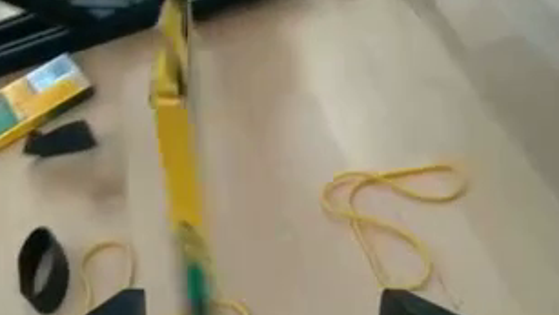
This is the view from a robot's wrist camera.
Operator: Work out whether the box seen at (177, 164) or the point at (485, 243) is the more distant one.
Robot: The point at (485, 243)
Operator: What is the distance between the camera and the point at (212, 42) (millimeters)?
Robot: ~506 mm
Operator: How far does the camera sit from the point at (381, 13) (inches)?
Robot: ~19 in
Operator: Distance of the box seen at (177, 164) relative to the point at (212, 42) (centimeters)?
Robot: ~37 cm
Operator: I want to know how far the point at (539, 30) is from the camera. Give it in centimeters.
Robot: ~43 cm
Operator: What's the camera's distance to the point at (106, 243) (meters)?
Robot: ~0.36 m
